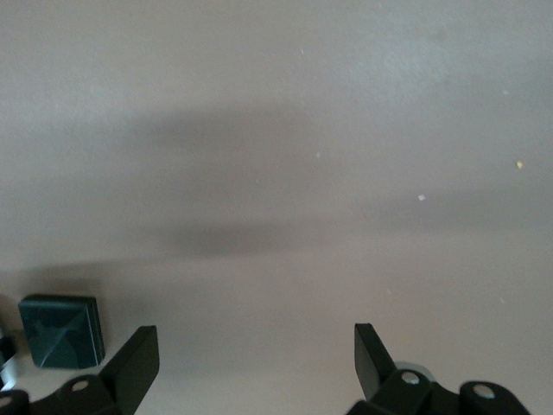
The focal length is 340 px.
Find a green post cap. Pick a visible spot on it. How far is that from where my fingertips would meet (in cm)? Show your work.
Where the fingertips would meet: pixel (256, 330), depth ≈ 16.4 cm
Green post cap: pixel (61, 341), depth ≈ 34.4 cm
Ahead = object depth − fingertip depth = 34.4 − 16.4 = 18.0 cm
Right of the fingertips ≈ -21.4 cm
Down from the fingertips ≈ 7.8 cm
Straight-line distance = √(ahead² + right² + down²) = √(18.0² + (-21.4)² + 7.8²) = 29.0 cm
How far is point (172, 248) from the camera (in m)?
0.320
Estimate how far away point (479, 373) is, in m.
0.347
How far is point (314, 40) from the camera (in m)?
0.256
